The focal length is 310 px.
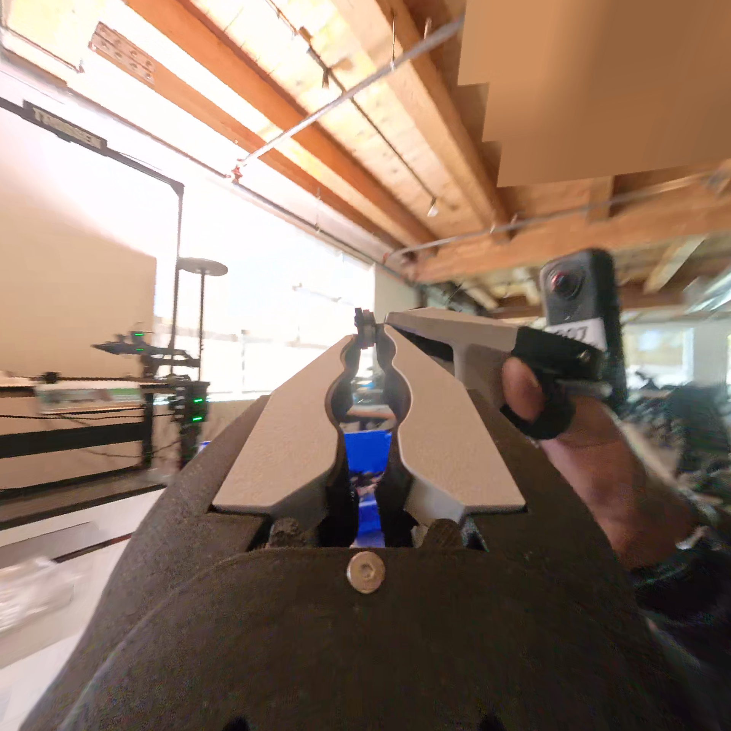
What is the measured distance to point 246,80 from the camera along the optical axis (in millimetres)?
2410

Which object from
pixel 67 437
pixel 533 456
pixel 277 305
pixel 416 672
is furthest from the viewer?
pixel 277 305

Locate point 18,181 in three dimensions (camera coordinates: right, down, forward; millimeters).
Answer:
(-2094, -1109, 1851)

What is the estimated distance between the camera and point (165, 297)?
2550 millimetres

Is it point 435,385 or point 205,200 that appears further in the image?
point 205,200

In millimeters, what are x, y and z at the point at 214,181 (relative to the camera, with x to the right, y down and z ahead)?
(-1416, -1728, 2884)

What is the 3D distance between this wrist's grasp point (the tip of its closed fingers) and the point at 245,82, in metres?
3.281

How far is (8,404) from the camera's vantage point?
1.723 metres

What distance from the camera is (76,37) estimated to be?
163.0 centimetres

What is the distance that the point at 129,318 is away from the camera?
7.571ft

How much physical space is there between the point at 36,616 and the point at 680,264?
7.226 metres

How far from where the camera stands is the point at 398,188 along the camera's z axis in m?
3.977

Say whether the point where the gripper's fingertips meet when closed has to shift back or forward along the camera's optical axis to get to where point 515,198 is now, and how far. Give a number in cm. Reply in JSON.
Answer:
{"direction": "forward", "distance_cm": 395.7}

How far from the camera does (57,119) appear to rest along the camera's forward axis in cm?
121.2

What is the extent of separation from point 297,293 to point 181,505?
390.1cm

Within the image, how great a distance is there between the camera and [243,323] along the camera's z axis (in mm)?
3177

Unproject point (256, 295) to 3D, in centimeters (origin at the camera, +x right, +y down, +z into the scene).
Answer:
(-116.9, -75.6, 329.9)

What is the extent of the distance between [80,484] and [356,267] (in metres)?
3.914

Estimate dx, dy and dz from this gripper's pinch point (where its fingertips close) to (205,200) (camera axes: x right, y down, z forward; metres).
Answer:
(-1.484, -1.517, 2.690)

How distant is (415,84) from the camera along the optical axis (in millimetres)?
2228

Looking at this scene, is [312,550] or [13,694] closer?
[312,550]

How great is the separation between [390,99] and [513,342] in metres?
3.443

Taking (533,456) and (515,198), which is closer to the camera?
(533,456)

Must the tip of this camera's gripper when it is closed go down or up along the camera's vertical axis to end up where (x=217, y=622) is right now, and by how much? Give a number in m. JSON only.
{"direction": "down", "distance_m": 0.054}

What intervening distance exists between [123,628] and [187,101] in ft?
11.699

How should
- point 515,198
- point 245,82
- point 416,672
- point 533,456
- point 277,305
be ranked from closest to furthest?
point 416,672
point 533,456
point 245,82
point 277,305
point 515,198

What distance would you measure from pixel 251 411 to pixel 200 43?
3225 millimetres
